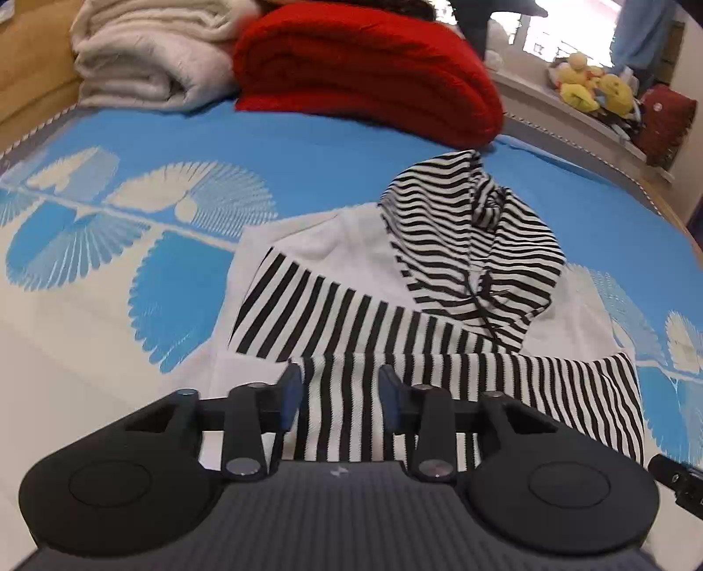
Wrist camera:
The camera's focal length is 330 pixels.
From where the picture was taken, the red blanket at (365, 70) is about 0.515 meters away.
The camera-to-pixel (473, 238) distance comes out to 0.401 meters.
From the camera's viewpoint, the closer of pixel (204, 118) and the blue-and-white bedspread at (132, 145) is the blue-and-white bedspread at (132, 145).
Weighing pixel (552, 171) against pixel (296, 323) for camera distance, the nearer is pixel (296, 323).
